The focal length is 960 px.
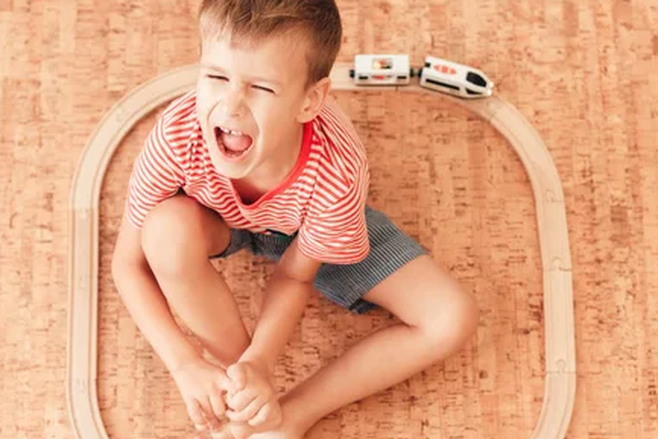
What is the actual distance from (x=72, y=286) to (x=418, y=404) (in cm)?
43

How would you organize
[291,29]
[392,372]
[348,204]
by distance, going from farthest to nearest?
[392,372] > [348,204] > [291,29]

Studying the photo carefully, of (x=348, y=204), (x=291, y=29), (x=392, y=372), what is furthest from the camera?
(x=392, y=372)

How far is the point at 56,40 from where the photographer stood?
1.22 m

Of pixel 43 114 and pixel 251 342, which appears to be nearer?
pixel 251 342

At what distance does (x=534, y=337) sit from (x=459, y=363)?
0.32 ft

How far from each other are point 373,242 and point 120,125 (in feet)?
1.18

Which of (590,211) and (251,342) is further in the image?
(590,211)

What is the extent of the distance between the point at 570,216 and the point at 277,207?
1.42 feet

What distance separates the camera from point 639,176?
120cm

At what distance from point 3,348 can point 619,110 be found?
2.67 feet

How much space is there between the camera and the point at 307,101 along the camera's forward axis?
31.5 inches

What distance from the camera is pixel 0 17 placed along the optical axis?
123 cm

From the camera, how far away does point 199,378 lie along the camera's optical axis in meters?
0.98

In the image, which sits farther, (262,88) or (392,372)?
(392,372)

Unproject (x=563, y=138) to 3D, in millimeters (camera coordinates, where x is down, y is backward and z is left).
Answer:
(-102, -1210, -296)

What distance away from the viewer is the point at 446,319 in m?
1.05

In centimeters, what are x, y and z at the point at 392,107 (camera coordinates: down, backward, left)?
(-14, -121, -8)

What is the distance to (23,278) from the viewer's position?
1.14 metres

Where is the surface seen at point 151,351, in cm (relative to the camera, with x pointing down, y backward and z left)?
(16, -112, 21)

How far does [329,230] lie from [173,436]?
1.17 feet

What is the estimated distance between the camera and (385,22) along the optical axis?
1243mm

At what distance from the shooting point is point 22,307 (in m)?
1.13
